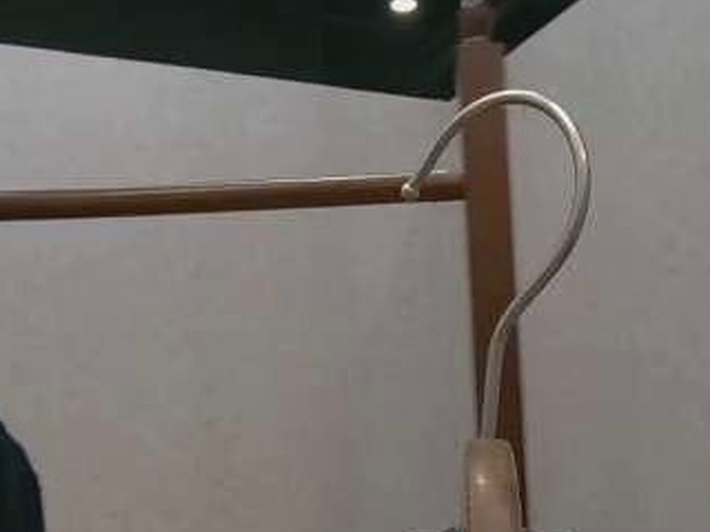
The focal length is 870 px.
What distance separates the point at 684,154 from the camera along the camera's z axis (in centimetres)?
168.4

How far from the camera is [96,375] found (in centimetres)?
228.1

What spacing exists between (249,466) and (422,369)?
21.94 inches

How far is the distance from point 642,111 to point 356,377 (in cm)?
106.1

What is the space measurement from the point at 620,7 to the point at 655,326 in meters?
0.712

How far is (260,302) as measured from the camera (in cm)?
239.7

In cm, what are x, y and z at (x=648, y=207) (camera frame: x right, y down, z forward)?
(61.3, -12.3, 177.8)

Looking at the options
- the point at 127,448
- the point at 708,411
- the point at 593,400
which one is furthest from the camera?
the point at 127,448

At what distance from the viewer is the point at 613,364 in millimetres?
1858

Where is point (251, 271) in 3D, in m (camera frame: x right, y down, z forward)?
(-0.273, 0.019, 2.404)

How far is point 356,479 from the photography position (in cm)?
235.8

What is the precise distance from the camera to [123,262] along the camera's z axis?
2.342m

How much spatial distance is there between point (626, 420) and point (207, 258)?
1184 mm

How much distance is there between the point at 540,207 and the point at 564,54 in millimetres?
367

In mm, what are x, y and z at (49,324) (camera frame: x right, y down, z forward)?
(-764, 154, 2277)

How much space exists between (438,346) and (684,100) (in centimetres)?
106.4

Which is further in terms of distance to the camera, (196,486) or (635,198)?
(196,486)

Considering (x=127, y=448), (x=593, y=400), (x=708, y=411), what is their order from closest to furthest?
(x=708, y=411) < (x=593, y=400) < (x=127, y=448)

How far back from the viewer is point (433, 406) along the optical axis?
8.075 ft

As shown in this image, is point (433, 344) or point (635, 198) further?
point (433, 344)

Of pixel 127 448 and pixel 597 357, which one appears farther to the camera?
pixel 127 448

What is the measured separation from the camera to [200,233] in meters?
2.331

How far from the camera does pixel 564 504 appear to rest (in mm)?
2000
